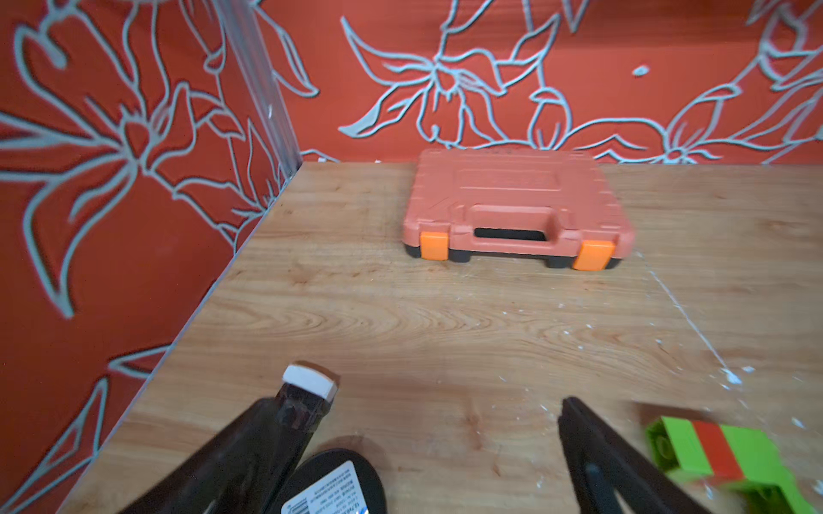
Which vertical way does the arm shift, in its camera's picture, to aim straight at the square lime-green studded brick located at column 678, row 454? Down.
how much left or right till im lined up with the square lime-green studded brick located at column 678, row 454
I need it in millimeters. 185 mm to the right.
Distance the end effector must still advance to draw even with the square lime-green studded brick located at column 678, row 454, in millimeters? 57 mm.
